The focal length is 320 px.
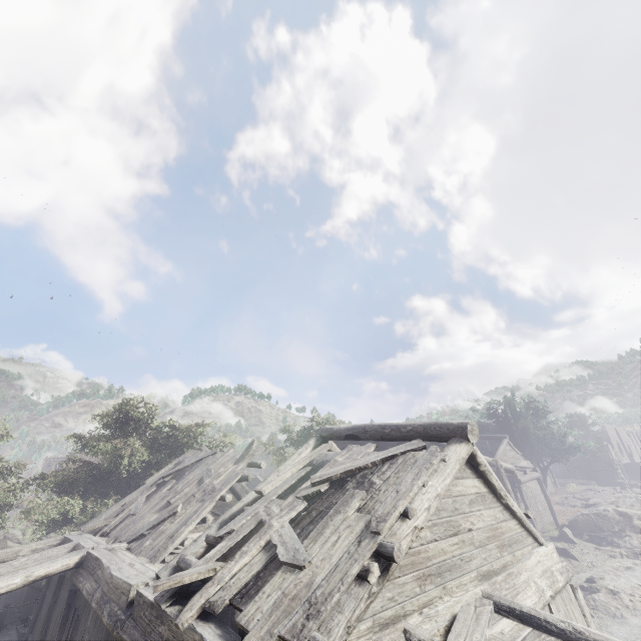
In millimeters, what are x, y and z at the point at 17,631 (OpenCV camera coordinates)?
(-11587, 11894, 12258)

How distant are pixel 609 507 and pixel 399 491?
3752 centimetres

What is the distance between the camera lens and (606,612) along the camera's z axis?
55.3ft

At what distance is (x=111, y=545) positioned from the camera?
31.5ft

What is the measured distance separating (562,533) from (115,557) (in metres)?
32.4

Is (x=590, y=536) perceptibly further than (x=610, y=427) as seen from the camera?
No

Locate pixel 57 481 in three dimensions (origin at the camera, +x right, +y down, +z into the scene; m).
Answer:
(-13.89, 8.50, 16.94)

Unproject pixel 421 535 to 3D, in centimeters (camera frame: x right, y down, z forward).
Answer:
(162, 345, 515)

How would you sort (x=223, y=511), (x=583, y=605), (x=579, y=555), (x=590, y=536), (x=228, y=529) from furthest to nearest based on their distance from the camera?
(x=590, y=536) → (x=579, y=555) → (x=223, y=511) → (x=583, y=605) → (x=228, y=529)

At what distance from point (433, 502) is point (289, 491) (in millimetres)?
3200

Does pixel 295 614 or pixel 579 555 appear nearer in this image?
pixel 295 614

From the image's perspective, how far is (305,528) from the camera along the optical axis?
18.0 ft

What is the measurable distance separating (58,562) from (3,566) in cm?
252

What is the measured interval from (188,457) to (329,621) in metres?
13.7

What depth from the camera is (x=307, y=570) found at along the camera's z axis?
4.41 metres

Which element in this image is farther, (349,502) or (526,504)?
(526,504)

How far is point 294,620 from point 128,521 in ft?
35.7

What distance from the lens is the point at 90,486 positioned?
1952 cm

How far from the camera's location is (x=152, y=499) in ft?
40.2

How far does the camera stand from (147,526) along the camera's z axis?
10.1 m

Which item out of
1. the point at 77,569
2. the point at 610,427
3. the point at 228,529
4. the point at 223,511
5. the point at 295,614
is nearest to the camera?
the point at 295,614

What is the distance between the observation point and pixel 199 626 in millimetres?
4289

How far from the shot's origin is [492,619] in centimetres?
478
